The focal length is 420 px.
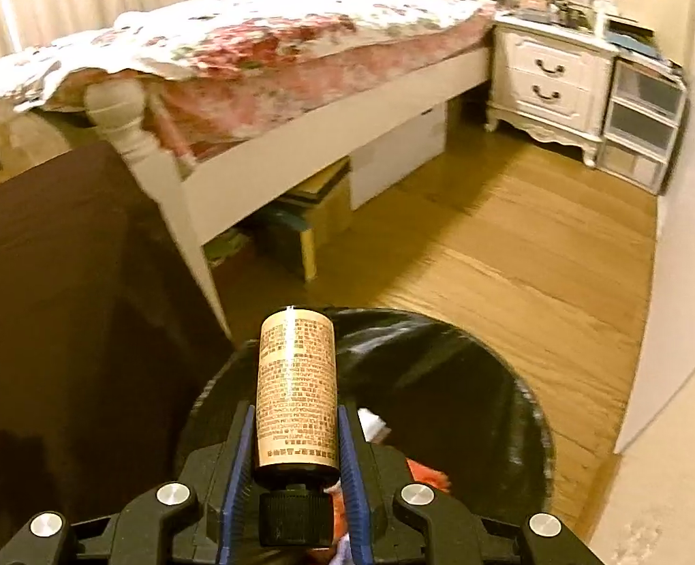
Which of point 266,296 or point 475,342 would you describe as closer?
point 475,342

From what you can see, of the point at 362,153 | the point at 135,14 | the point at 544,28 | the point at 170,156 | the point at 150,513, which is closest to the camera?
the point at 150,513

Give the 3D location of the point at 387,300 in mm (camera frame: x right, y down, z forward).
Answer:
(97, 44, 1021)

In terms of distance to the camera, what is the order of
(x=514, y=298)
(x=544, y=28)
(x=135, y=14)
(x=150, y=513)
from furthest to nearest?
1. (x=135, y=14)
2. (x=544, y=28)
3. (x=514, y=298)
4. (x=150, y=513)

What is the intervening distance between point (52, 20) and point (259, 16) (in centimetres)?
232.5

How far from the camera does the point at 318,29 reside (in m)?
0.775

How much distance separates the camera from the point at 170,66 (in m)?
0.535

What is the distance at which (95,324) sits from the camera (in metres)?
0.202

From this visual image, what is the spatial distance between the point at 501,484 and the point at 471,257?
3.056ft

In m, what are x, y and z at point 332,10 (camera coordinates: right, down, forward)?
(-0.016, -0.662, 0.868)

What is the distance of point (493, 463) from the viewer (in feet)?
0.927

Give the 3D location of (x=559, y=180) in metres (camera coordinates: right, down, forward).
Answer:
(0.838, -0.408, 1.473)

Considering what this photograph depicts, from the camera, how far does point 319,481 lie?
4.00 inches

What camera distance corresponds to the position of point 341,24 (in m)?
0.827

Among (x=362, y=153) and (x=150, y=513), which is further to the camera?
(x=362, y=153)

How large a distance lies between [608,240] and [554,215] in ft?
0.683

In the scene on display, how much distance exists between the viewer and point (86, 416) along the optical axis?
0.525 ft

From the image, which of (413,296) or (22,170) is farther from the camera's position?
(22,170)

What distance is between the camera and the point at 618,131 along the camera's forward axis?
1.424 m

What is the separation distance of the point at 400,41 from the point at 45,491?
4.005 ft

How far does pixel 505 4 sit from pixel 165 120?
1.707m

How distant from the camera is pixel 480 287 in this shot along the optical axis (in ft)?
3.456

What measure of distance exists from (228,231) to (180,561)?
104.0 centimetres
